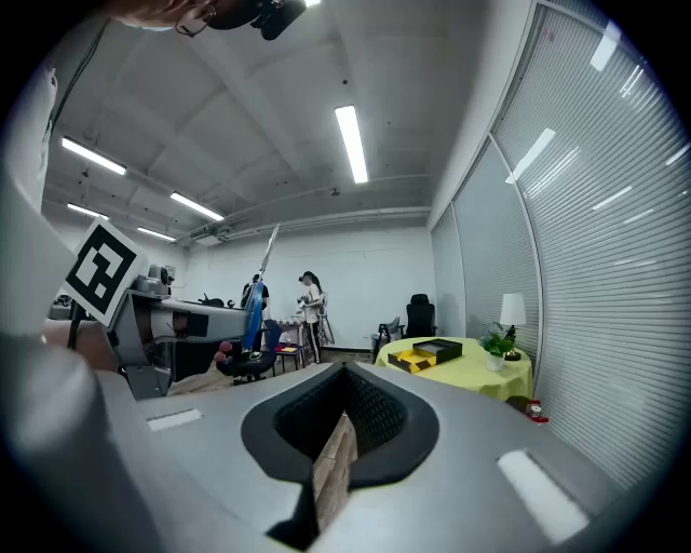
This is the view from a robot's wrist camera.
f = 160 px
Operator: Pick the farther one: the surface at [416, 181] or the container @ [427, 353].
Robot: The surface at [416, 181] is the more distant one.
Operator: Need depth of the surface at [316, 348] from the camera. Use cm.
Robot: 260.8 cm or so.
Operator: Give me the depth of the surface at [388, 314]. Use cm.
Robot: It's about 313.2 cm away.
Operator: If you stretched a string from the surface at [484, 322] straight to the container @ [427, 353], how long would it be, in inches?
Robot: That's roughly 35.9 in.
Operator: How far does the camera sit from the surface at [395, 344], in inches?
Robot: Its depth is about 49.3 in.
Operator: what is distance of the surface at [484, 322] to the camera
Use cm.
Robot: 124.5 cm or so.
